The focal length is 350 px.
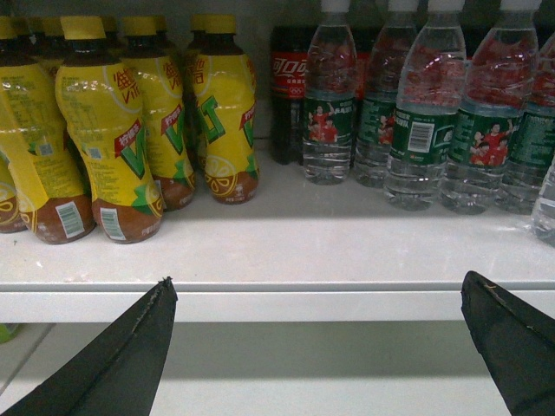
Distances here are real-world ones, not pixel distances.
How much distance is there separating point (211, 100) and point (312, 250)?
0.188 meters

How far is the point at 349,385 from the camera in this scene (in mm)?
501

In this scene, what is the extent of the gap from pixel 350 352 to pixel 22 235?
466 millimetres

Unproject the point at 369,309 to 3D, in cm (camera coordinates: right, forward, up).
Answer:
(7.6, 31.5, -8.4)

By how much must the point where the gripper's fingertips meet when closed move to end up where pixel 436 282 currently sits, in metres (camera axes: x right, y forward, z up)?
(0.128, 0.214, -0.037)

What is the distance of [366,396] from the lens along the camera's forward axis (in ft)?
1.597

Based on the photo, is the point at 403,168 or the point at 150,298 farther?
the point at 403,168

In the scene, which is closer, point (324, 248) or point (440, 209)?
point (324, 248)

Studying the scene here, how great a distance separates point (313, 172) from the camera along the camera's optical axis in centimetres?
48.0

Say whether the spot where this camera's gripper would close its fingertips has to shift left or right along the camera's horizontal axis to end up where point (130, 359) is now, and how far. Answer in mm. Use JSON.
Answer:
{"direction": "left", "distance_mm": 42}

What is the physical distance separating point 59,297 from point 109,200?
97mm

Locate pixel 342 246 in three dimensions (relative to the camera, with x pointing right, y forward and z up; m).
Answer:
(0.058, 0.361, -0.030)

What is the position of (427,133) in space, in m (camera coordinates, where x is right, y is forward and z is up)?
(0.151, 0.368, 0.090)

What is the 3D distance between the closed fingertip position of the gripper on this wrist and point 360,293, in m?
0.221

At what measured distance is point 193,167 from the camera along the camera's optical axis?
1.538 feet

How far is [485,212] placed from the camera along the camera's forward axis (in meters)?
0.414

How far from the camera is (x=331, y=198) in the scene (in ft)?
1.476

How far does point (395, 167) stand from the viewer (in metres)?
0.408

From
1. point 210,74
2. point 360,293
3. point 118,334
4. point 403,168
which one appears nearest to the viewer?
point 118,334

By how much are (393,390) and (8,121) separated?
548 mm

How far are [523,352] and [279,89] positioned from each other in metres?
0.462

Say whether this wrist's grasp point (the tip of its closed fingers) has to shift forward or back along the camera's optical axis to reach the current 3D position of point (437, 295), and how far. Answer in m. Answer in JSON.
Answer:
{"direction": "forward", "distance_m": 0.210}

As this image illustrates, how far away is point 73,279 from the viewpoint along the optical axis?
314mm

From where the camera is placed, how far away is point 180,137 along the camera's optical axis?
390mm

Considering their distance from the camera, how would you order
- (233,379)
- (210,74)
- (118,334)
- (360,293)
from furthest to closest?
(233,379) > (210,74) > (360,293) > (118,334)

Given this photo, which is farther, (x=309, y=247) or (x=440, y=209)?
(x=440, y=209)

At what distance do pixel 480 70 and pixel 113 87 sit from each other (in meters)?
0.344
